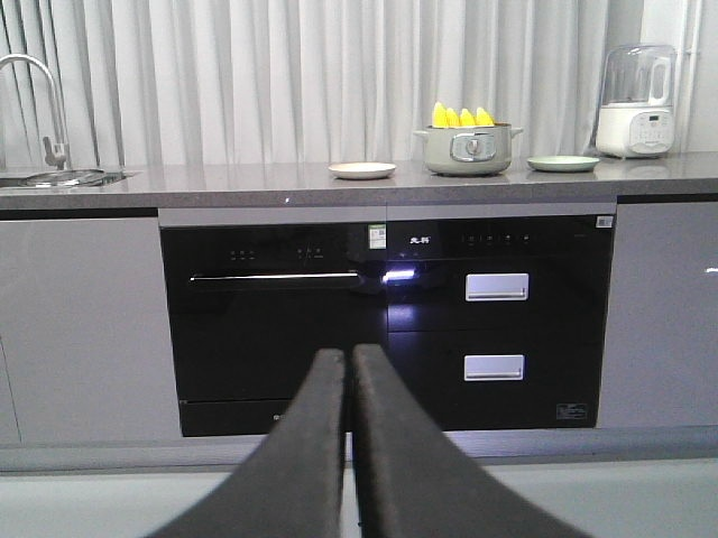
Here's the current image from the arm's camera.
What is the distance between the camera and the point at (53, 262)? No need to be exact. 1.4 meters
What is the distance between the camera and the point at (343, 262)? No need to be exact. 1.5 meters
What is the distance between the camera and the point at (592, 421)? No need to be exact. 1.6 meters
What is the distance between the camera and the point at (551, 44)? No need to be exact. 1.9 meters
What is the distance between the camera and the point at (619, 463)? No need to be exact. 1.6 meters
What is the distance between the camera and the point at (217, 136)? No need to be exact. 2.0 meters
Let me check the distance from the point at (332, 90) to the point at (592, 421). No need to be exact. 1.3 meters
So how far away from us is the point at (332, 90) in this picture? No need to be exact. 2.0 meters
